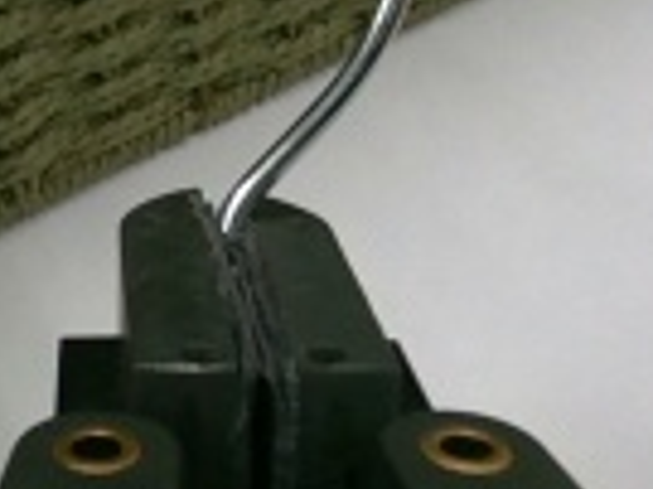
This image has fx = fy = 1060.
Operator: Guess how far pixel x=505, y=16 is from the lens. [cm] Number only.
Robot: 28.2
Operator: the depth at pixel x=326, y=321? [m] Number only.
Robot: 0.086
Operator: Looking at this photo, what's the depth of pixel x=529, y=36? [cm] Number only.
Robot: 27.7
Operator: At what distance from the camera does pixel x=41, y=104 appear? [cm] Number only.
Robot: 21.3
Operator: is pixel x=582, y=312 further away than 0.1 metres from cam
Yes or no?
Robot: yes
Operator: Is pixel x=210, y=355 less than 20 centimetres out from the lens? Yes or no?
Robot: yes
